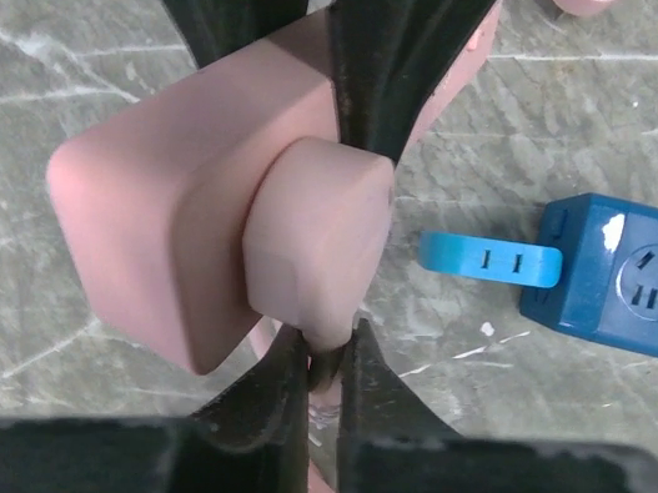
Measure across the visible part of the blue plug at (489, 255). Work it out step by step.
True size ≈ 1.6 cm
Opposite edges: (487, 279), (492, 239)
Size in pixels = sqrt((492 - 487)^2 + (279 - 239)^2) = 40 px
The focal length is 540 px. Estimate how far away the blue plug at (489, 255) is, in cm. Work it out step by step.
Distance = focal length * true size / size in pixels = 540 * 1.6 / 40 = 21.6 cm
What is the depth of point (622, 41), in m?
0.27
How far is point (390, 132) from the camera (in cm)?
11.8
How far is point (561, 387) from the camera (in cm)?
27.7
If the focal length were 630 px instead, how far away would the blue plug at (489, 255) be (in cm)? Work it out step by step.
Distance = focal length * true size / size in pixels = 630 * 1.6 / 40 = 25.2 cm
